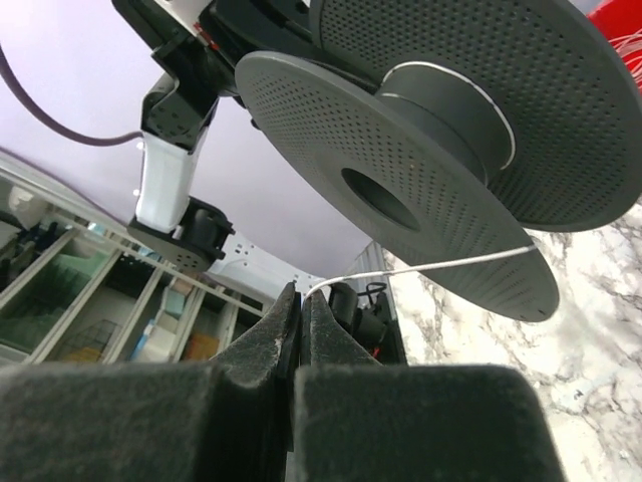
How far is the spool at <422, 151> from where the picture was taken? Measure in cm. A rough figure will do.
~14 centimetres
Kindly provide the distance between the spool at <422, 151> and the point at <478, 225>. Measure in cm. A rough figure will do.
~5 centimetres
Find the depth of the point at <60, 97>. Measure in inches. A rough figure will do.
~30 inches
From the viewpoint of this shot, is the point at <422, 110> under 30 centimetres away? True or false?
true
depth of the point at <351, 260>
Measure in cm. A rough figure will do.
~101 centimetres
